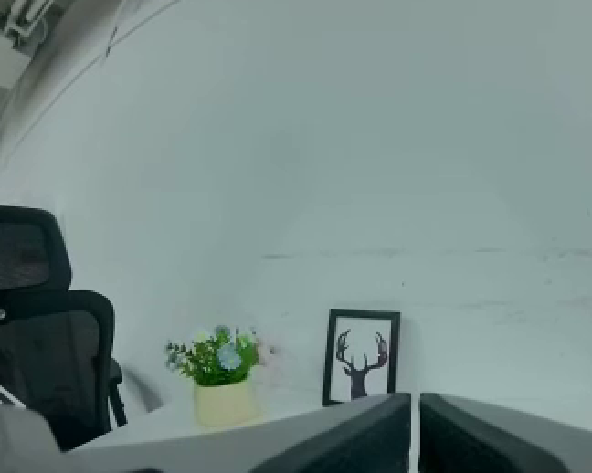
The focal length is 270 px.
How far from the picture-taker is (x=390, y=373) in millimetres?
467

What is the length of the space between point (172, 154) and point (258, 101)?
0.337 meters

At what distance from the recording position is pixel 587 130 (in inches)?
13.47

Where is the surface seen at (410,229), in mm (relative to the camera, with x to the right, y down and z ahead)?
(224, -17, 522)

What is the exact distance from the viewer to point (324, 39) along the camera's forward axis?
2.259 ft

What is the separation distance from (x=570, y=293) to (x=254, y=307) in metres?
0.708

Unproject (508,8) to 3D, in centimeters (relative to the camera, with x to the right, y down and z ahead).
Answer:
(46.0, -60.9, 44.8)

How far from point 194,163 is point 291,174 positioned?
343 millimetres

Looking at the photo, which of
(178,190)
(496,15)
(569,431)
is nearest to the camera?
(569,431)

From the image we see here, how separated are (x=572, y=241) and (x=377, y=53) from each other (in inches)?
24.82

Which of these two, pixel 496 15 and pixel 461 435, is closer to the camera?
pixel 461 435

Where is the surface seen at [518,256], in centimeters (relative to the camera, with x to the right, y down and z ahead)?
(41.1, 3.4, 40.5)

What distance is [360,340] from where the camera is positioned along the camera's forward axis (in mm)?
524

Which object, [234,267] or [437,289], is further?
[234,267]

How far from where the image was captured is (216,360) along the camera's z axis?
502 mm

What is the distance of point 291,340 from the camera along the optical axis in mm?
635

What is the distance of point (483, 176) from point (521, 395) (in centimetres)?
46.8

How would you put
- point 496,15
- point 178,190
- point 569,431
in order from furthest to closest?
point 178,190 > point 496,15 > point 569,431

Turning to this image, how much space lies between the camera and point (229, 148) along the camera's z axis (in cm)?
78.8

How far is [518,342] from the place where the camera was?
387 mm

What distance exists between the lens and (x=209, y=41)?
929 millimetres

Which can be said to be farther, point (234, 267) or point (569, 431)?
point (234, 267)

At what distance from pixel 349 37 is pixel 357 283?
630mm
